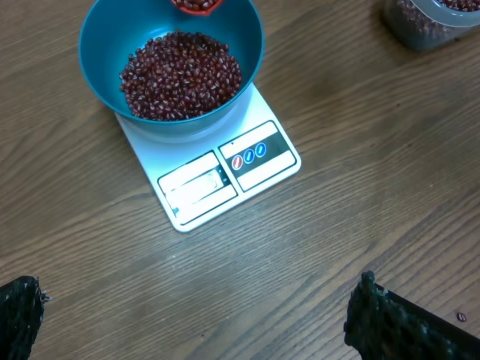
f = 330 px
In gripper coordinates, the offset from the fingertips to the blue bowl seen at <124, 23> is seventy-eight millimetres left, seventy-one millimetres up and three hundred two millimetres forward.
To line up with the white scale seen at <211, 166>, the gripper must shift right.
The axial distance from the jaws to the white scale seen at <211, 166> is two hundred forty-five millimetres.
